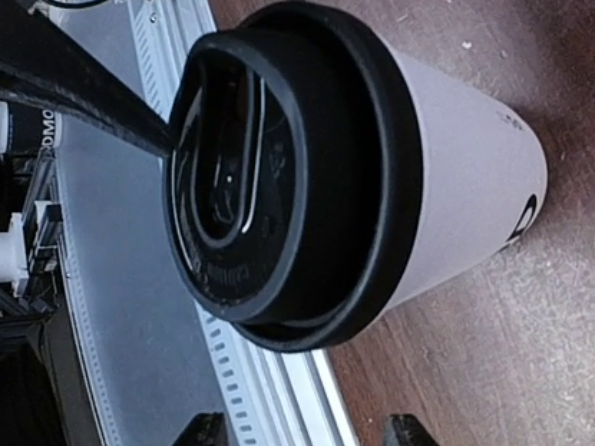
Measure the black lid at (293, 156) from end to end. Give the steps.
True size: about 8.0 cm
Endpoints: (293, 3), (293, 349)
Apparent size = 349 - 3 = 346 px
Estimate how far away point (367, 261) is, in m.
0.093
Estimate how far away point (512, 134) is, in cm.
14.3
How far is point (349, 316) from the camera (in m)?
0.097
